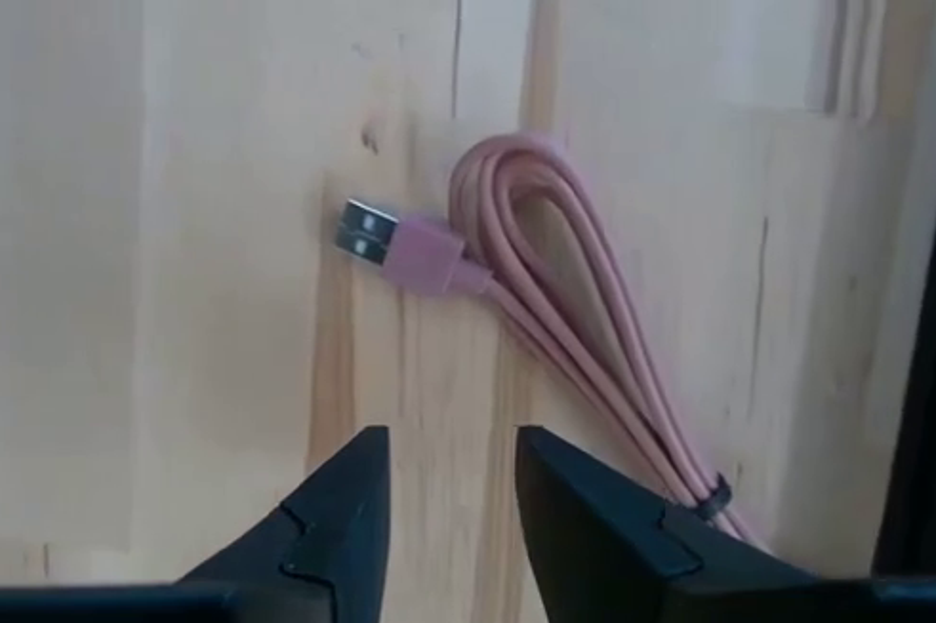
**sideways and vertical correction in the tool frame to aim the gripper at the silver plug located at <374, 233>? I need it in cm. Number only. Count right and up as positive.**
-1.6, 3.1

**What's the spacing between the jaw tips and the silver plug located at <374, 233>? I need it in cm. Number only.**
5.3

